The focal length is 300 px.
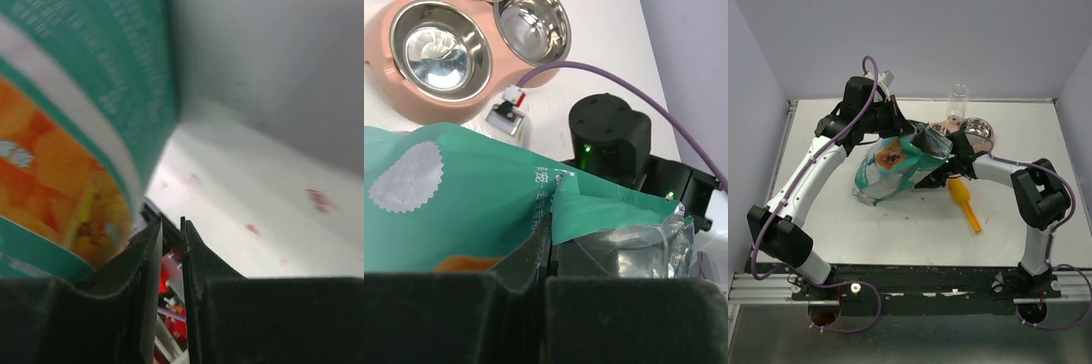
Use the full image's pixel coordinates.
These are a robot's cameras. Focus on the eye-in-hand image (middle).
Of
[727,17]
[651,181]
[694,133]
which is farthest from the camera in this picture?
[694,133]

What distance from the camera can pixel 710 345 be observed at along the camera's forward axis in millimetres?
28

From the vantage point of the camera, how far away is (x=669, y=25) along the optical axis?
677 mm

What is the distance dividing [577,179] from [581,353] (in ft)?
0.444

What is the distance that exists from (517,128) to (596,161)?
111mm

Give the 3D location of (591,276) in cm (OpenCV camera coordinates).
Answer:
(1.2, 2.5, 7.7)

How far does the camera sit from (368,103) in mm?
369

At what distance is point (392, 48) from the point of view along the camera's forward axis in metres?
0.343

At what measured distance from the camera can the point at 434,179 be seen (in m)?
0.173

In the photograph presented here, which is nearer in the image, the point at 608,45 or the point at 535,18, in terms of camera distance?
the point at 535,18

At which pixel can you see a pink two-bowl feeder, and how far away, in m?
(444, 112), 0.379 m

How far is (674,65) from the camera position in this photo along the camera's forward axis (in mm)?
703

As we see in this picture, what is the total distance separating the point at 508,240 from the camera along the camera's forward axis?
0.553ft

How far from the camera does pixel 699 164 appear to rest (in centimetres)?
73.8

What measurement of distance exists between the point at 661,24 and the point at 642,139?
0.589m

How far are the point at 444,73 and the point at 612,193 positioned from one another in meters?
0.326

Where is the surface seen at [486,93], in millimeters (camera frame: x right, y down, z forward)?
(-78, -116, 399)

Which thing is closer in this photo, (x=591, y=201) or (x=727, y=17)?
(x=591, y=201)
